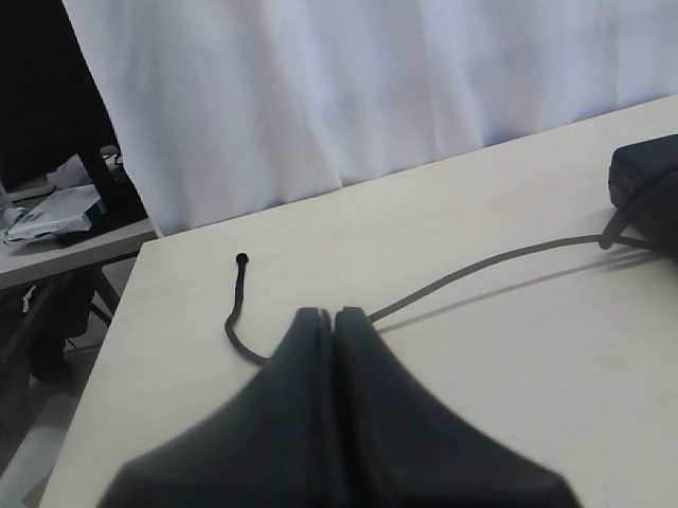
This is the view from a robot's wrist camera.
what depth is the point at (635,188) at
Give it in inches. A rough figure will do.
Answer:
17 inches
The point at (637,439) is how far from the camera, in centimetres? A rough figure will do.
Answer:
30 centimetres
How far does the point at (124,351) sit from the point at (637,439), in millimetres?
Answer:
417 millimetres
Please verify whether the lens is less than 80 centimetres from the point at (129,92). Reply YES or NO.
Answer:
YES
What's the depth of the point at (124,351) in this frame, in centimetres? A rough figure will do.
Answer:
49 centimetres
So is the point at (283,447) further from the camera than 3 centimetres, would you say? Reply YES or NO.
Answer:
YES
